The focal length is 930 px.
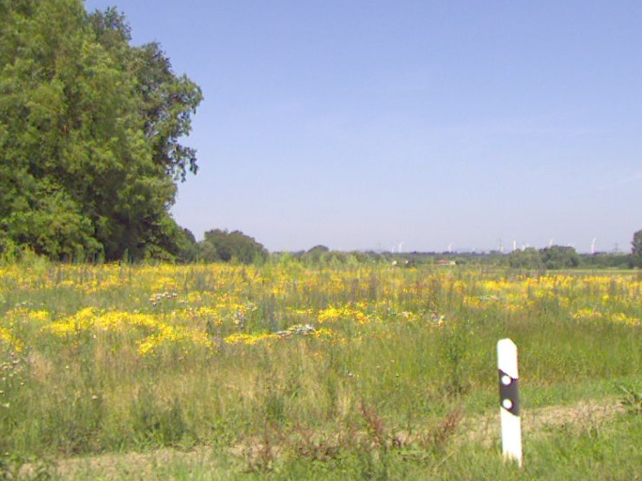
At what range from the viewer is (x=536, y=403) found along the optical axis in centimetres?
1305

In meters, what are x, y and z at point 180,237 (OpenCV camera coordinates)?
(-10.57, -0.21, 67.85)

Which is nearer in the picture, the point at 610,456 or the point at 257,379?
the point at 610,456

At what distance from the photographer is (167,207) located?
66.6 m

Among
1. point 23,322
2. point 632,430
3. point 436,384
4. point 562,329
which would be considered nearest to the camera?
point 632,430

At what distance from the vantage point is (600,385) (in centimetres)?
1479

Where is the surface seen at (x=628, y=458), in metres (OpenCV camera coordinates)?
(2.09, 1.45, 6.61)

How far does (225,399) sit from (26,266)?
26365mm

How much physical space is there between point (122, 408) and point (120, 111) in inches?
1883

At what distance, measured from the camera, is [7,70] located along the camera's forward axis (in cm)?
4904

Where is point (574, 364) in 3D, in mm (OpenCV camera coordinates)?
(4181, 1978, 15938)

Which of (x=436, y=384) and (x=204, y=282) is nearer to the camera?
(x=436, y=384)

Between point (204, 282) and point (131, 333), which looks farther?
point (204, 282)

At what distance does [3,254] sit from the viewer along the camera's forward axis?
43.2 meters

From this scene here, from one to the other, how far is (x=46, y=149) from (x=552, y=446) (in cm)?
4750

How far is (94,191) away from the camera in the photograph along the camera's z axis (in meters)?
54.6

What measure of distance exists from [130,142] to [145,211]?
11867mm

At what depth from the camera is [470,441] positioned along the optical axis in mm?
6514

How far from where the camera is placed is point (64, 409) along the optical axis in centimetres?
965

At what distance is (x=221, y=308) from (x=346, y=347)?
9354mm

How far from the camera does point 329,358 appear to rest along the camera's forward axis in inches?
497

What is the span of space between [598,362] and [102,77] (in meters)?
39.4

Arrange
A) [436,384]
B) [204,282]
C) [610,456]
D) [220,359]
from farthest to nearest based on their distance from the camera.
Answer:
1. [204,282]
2. [436,384]
3. [220,359]
4. [610,456]
